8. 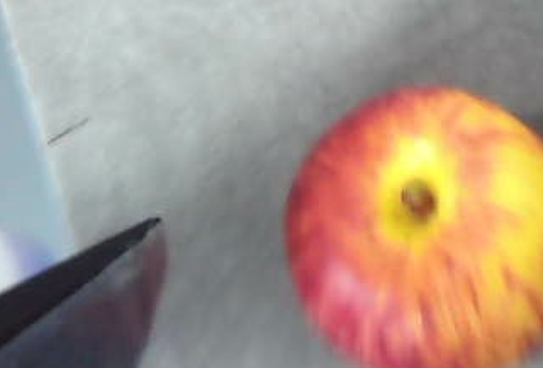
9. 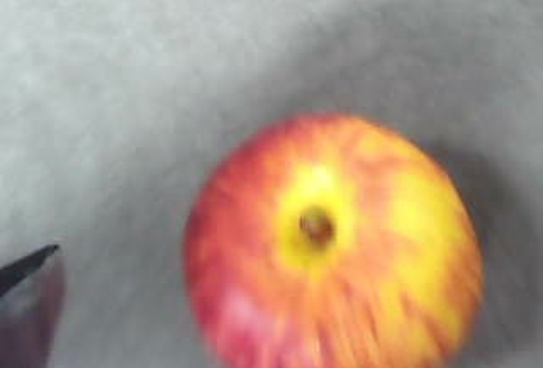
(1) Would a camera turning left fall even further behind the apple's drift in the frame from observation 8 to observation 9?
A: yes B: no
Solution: B
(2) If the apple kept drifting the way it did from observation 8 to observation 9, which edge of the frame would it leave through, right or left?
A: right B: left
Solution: B
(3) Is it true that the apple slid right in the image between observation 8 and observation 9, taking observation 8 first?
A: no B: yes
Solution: A
